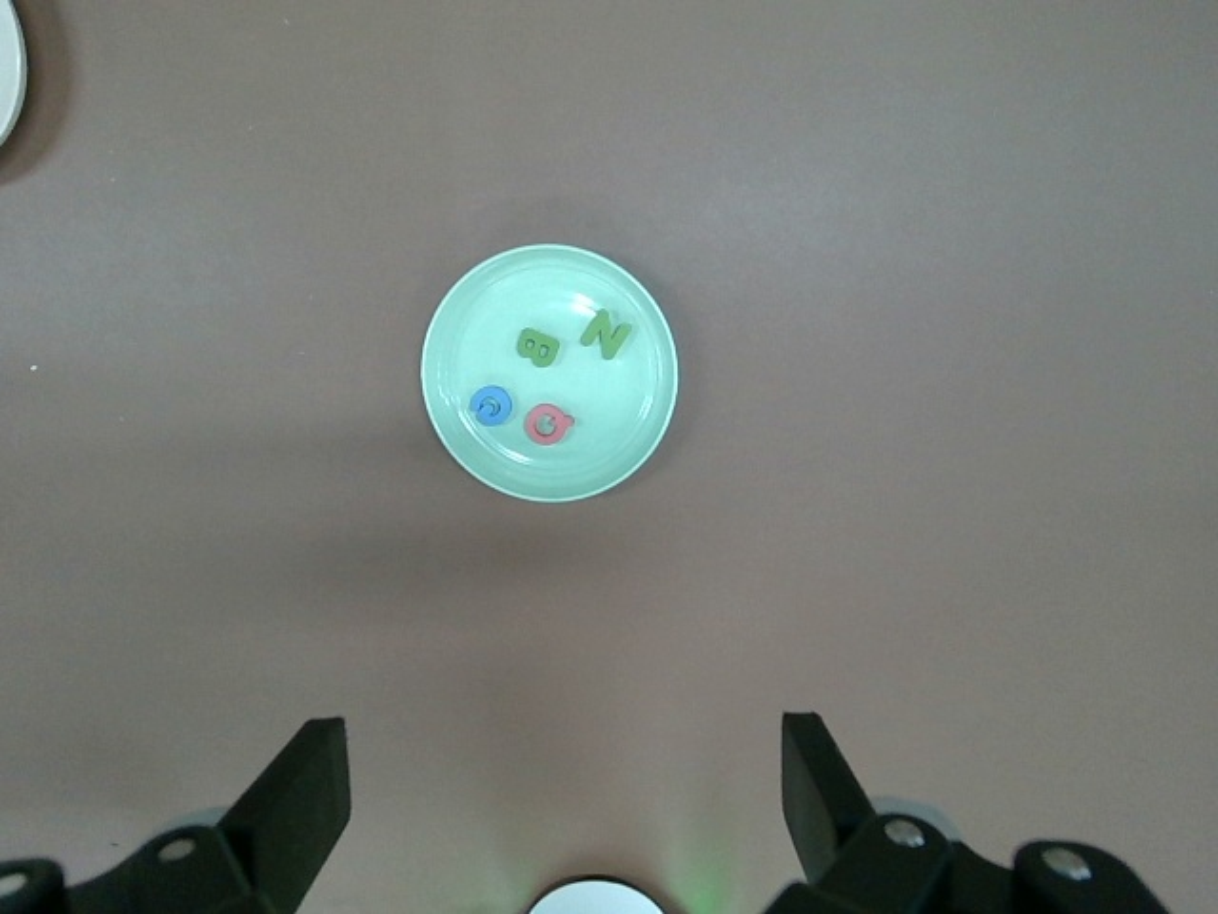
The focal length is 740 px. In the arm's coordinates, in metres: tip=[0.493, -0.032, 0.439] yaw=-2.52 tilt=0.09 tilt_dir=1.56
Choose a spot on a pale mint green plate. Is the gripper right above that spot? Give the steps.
Pale mint green plate: pixel (457, 442)
Where the gripper would land: (624, 430)
Gap right in the image ≈ -0.132 m
Gap up in the image ≈ -0.006 m
Image right, in the arm's axes = (cos(yaw), sin(yaw)) = (cos(-2.52), sin(-2.52)) = (-0.813, -0.582)
Image up, in the arm's axes = (-sin(yaw), cos(yaw)) = (0.582, -0.813)
Move = gap right × image right + gap up × image up = -0.132 × (-0.813, -0.582) + (-0.006) × (0.582, -0.813) = (0.104, 0.082) m
Goal = tip + move = (0.493, -0.032) + (0.104, 0.082) = (0.597, 0.050) m
Distance to move = √(0.104² + 0.082²) = 0.132 m
Lined up (within 0.02 m)? 0.132 ≥ 0.02, so no
